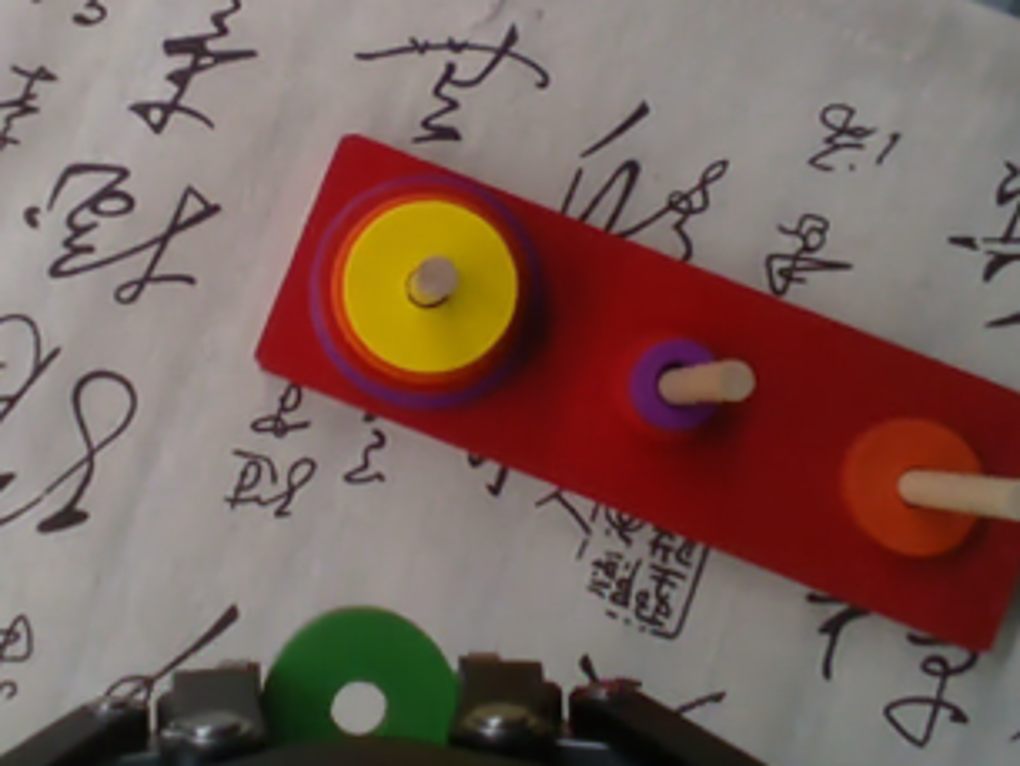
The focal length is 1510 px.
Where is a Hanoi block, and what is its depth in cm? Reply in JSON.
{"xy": [503, 346], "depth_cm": 31.8}
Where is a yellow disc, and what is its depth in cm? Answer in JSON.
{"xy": [429, 342], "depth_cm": 31.4}
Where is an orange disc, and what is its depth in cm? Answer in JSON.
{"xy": [904, 446], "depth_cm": 33.7}
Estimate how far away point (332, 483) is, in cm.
34.9
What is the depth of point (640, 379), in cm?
33.1
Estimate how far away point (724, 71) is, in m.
0.361
